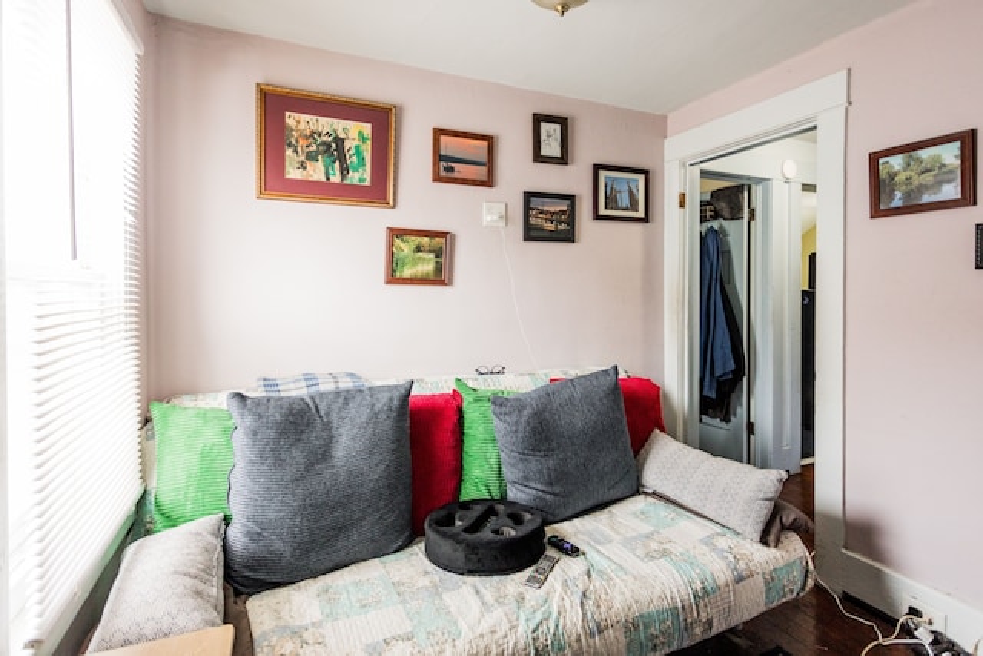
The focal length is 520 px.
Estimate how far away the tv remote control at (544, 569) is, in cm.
152.8
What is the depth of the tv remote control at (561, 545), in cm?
167.6
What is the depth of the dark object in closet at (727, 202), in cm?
367.2
